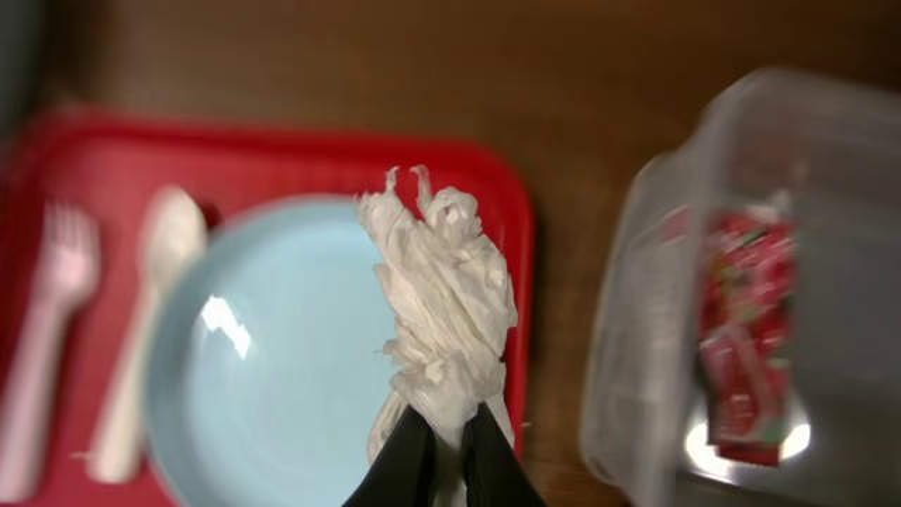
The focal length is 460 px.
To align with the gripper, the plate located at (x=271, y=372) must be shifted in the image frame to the right.
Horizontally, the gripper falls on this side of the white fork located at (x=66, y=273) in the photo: right
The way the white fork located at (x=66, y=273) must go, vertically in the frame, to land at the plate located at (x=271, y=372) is down.
